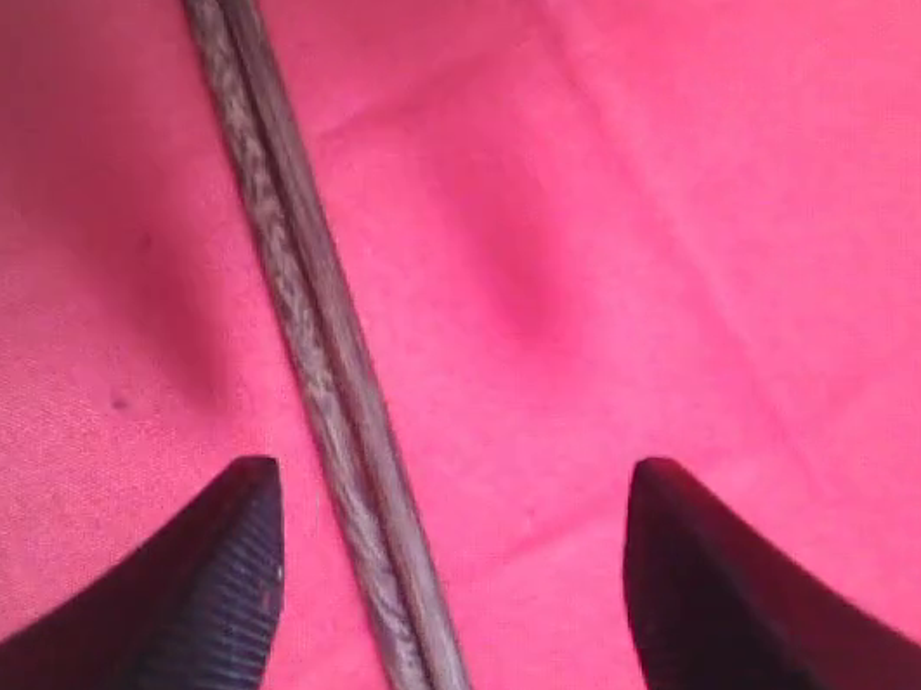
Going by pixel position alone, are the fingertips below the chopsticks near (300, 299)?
Yes
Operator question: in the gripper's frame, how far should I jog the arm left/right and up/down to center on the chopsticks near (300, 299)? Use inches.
Left by 1.0in / up by 1.0in
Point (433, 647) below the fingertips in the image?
Yes
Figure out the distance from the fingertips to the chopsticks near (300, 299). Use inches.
About 1.6in
